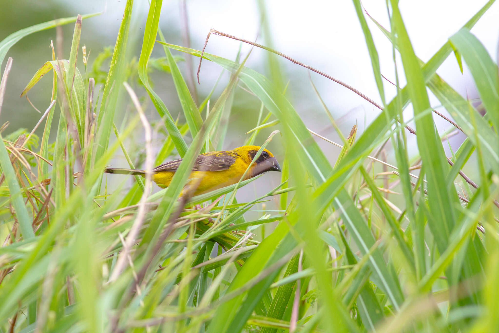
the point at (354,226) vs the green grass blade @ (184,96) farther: green grass blade @ (184,96)
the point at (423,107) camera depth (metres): 0.239
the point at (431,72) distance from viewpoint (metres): 0.256
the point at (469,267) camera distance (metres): 0.232
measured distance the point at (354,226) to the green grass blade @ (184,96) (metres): 0.200
